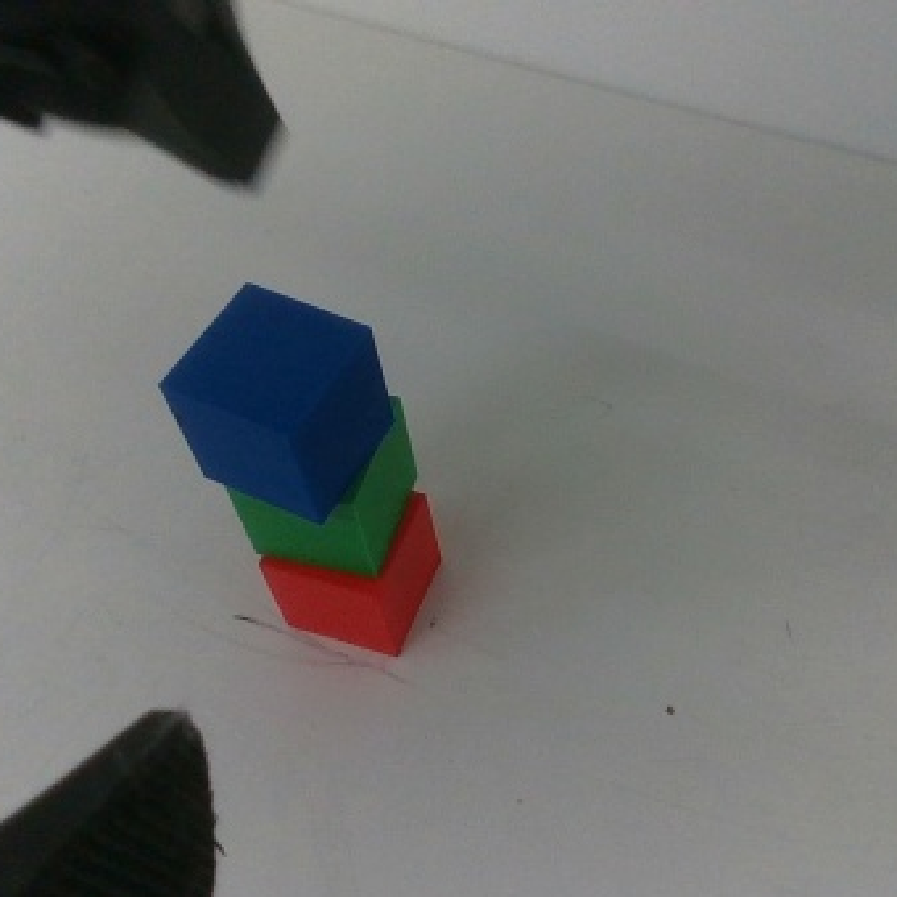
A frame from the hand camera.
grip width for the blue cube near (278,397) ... 7.1 cm.
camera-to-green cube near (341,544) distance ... 42.7 cm.
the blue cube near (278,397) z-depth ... 37.2 cm.
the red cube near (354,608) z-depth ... 45.7 cm.
